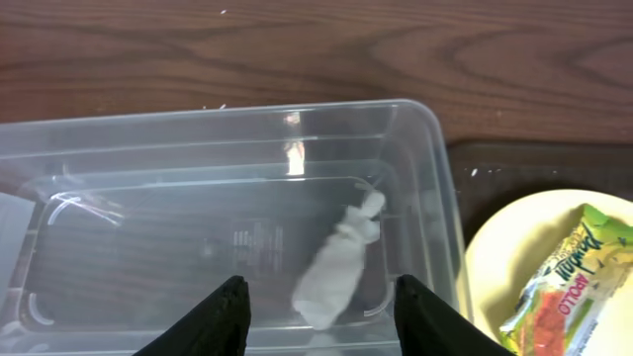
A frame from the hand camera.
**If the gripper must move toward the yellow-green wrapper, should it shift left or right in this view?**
right

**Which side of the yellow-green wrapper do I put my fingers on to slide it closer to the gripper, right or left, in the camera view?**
right

